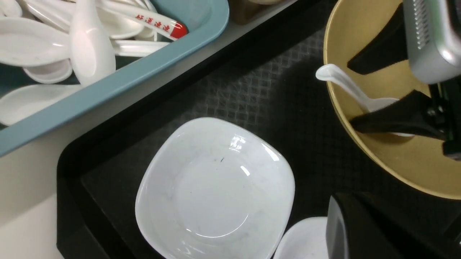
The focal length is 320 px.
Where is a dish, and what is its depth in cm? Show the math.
Position in the image: (215, 197)
Endpoints: (139, 188), (294, 188)
Size in the image = 294 − 139 = 155 px
True size ≈ 13.1 cm
Depth = focal length × true size / size in the image = 320 × 13.1 / 155 = 27.0 cm
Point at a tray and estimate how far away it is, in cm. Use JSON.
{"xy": [263, 92], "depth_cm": 33.7}
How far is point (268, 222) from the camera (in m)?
0.284
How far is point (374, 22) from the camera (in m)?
0.331
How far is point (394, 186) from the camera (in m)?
0.335
